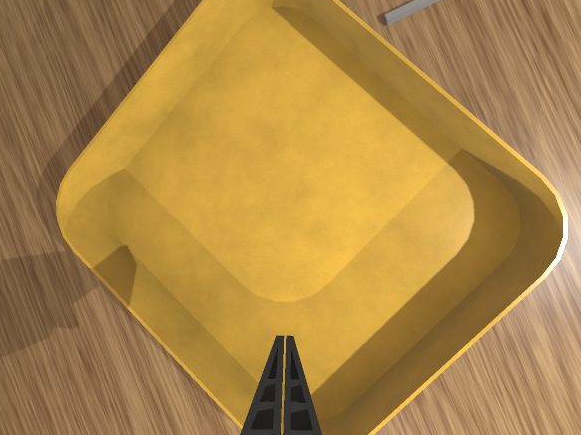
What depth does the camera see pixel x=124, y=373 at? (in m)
0.319 meters
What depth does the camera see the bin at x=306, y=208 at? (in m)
0.281 meters
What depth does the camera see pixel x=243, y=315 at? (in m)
0.294 meters
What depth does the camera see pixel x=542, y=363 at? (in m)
0.258 meters
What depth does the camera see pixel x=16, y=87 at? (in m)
0.327 meters
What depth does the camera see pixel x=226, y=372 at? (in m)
0.275 meters
